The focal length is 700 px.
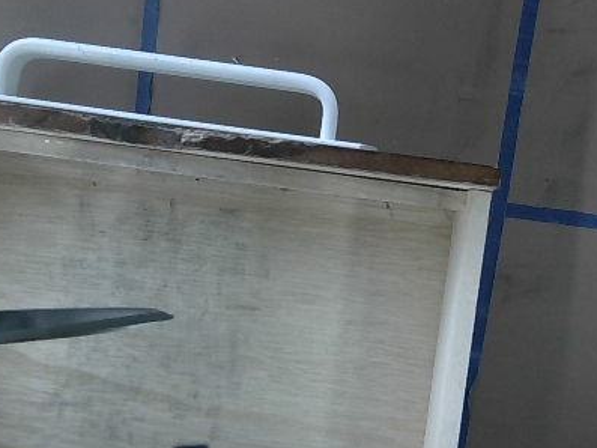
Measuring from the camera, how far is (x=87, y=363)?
0.382 m

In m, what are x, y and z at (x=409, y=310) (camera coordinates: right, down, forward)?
(0.058, 0.045, 0.361)

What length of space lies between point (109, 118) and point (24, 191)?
8.8cm

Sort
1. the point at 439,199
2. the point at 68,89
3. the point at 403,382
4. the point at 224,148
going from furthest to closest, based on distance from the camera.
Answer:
the point at 68,89 > the point at 403,382 > the point at 439,199 > the point at 224,148

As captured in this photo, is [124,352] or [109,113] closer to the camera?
[109,113]

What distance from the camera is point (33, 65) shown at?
475 millimetres

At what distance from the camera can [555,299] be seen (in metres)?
0.459

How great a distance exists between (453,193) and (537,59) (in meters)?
0.164

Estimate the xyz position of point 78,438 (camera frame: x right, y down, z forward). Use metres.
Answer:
(-0.114, 0.112, 0.384)

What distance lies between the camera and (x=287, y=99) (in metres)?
0.458

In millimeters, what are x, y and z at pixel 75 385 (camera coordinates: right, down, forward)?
(-116, 84, 383)

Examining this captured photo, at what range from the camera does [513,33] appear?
16.96 inches

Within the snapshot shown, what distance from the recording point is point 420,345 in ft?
1.185

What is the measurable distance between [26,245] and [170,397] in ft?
0.363

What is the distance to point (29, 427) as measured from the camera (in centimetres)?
38.7

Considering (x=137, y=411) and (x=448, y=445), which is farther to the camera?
(x=137, y=411)

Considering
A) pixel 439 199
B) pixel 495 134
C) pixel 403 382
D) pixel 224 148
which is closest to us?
pixel 224 148

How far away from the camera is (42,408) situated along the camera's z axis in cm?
38.5

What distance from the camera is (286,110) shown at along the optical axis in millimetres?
459

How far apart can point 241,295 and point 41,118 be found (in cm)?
13.0

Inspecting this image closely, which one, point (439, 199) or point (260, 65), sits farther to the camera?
point (260, 65)

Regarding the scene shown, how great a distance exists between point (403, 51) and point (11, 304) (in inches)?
10.72

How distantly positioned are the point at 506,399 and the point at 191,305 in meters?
0.237
